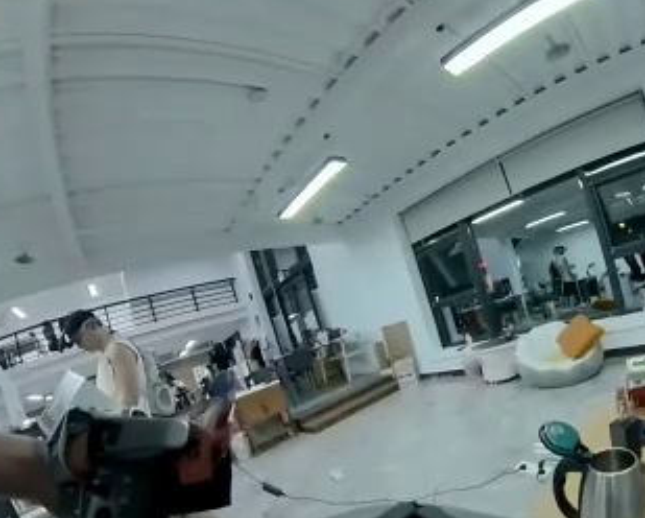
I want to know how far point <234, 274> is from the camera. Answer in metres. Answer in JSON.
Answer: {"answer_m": 6.460}
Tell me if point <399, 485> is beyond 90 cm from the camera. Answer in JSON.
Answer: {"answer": true}
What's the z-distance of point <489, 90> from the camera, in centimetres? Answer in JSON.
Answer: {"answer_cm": 275.3}
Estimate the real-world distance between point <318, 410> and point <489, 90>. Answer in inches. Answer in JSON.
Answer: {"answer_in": 161.2}
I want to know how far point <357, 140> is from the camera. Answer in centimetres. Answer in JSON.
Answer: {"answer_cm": 323.5}
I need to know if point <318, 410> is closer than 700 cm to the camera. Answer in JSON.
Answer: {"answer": true}
